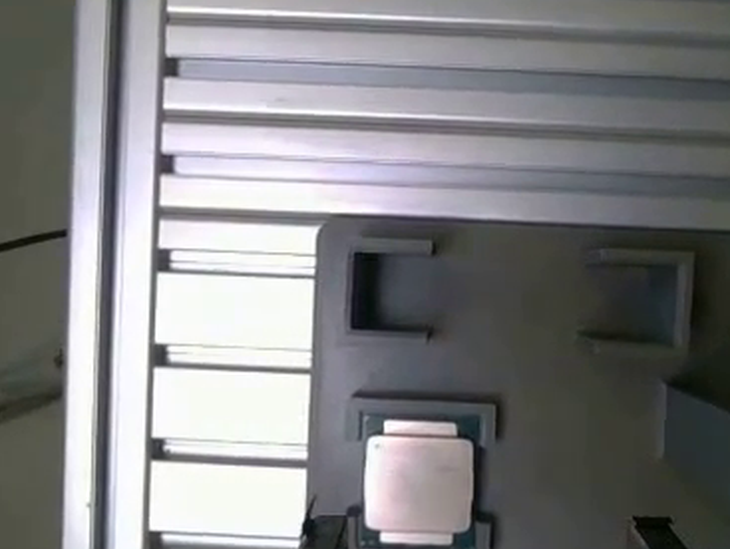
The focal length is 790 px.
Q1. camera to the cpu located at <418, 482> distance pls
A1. around 30.2 cm

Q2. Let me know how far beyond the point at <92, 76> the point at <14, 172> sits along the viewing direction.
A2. around 86.6 cm

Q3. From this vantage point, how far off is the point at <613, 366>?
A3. around 31.0 cm

